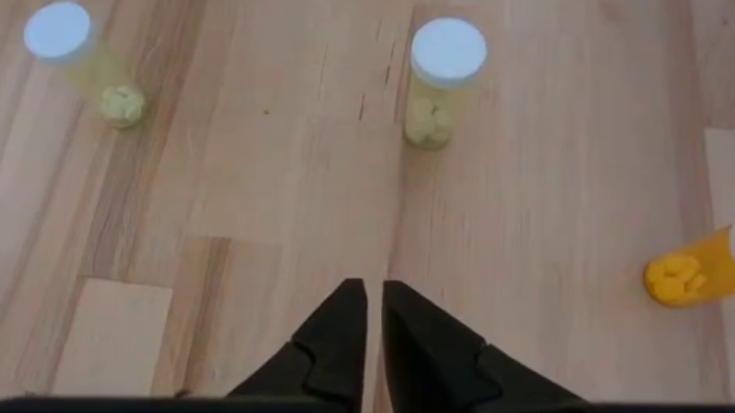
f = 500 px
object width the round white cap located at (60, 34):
26 mm
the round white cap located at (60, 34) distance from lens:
188 mm
